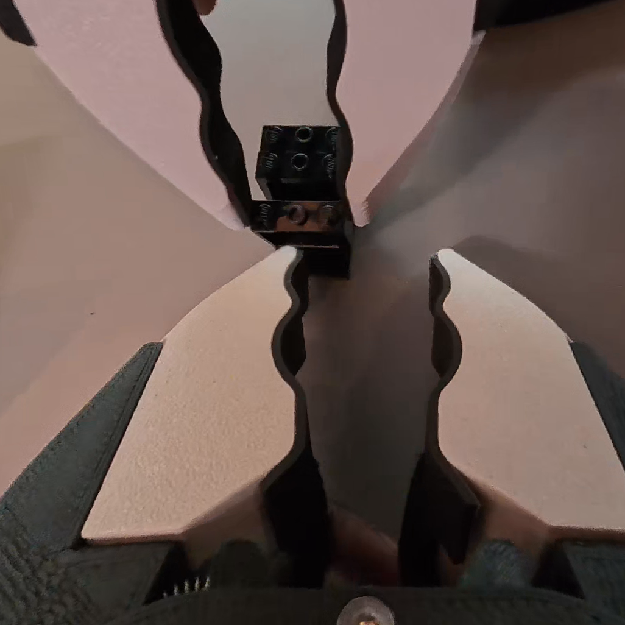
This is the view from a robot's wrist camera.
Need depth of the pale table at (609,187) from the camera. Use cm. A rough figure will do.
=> 14 centimetres.
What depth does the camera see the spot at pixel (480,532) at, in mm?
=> 68 millimetres.
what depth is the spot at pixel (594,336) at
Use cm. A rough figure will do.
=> 13 centimetres.
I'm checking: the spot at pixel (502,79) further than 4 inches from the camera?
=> Yes.
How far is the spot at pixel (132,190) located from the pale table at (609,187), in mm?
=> 157 millimetres.
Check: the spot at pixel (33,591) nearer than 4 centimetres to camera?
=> No.
